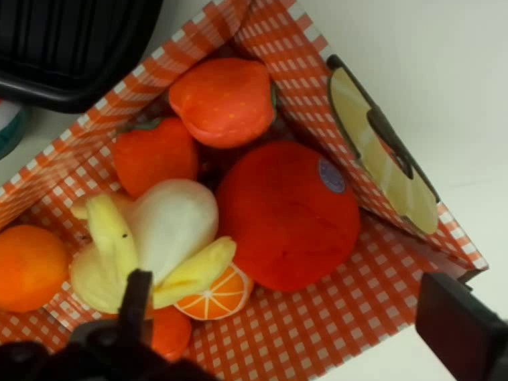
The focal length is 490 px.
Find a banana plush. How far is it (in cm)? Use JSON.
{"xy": [151, 234], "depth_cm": 24.3}
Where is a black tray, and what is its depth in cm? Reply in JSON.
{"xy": [33, 41], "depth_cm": 28.7}
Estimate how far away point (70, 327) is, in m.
0.353
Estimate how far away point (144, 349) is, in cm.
11.2
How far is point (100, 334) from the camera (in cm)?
11.5
